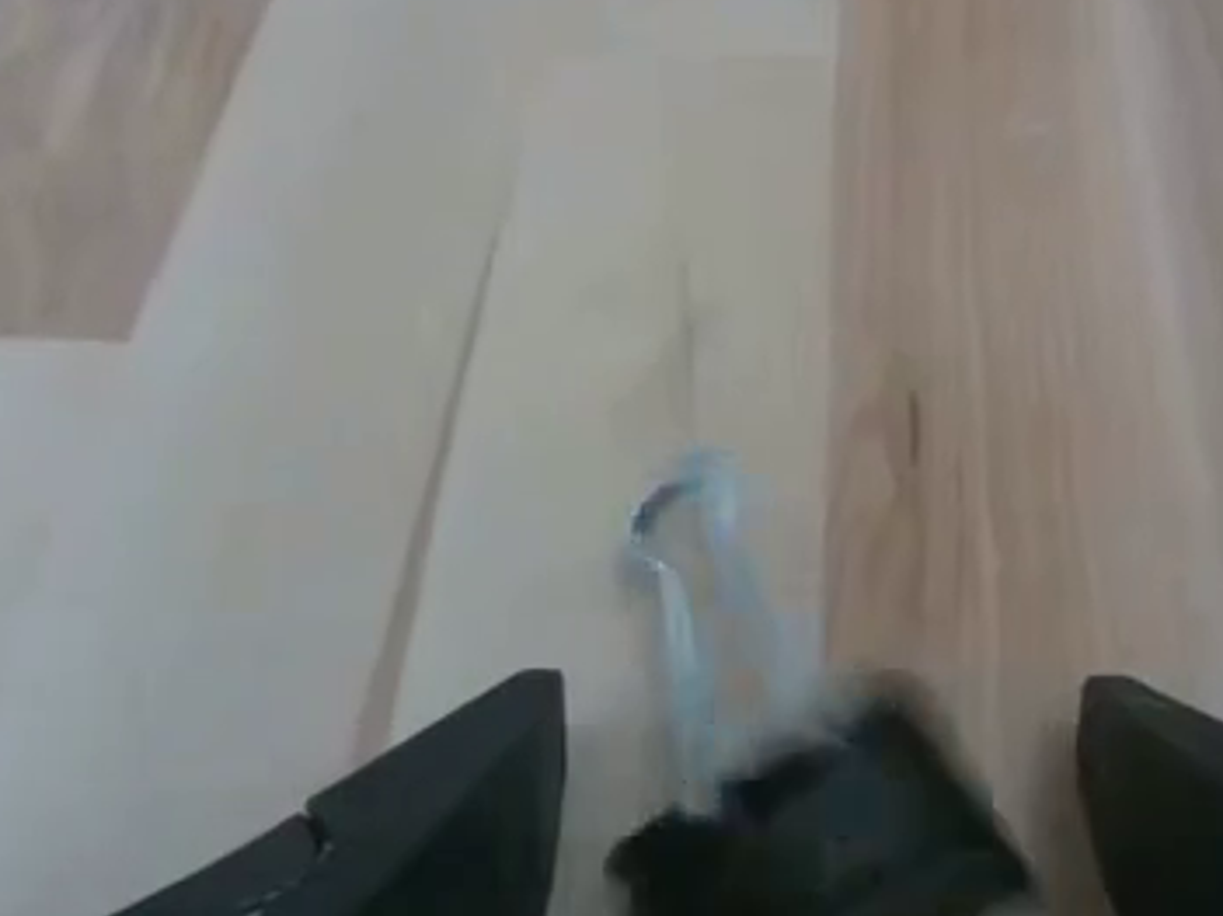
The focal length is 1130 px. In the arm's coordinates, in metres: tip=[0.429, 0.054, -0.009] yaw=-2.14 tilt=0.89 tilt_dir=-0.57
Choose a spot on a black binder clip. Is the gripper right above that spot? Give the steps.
Black binder clip: at (803, 848)
Spot straight below the gripper: (823, 726)
Offset right in the picture ≈ -0.003 m
Offset up in the picture ≈ -0.015 m
Picture right, in the arm's axes = (cos(yaw), sin(yaw)) = (cos(-2.14), sin(-2.14)) = (-0.539, -0.842)
Picture up, in the arm's axes = (-sin(yaw), cos(yaw)) = (0.842, -0.539)
Move = offset right × picture right + offset up × picture up = -0.003 × (-0.539, -0.842) + (-0.015) × (0.842, -0.539) = (-0.011, 0.011) m
Target = tip + move = (0.429, 0.054) + (-0.011, 0.011) = (0.418, 0.065) m
Distance to move = √((-0.011)² + 0.011²) = 0.016 m
Lined up (within 0.02 m)? 0.016 < 0.02, so yes
